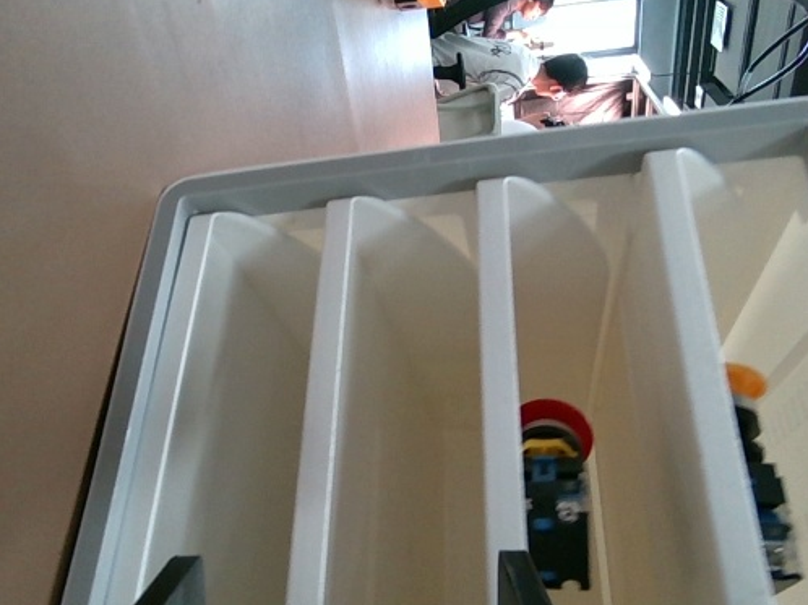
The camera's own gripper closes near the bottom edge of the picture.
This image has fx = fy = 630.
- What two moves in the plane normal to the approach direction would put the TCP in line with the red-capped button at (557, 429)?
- 7.6 centimeters to the right and 1.9 centimeters up
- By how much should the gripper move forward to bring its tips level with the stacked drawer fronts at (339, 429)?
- ~7.3 centimeters
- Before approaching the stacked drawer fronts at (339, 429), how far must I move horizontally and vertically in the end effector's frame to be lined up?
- 1.0 centimeters to the left and 2.3 centimeters up
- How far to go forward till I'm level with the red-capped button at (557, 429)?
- ~9.0 centimeters
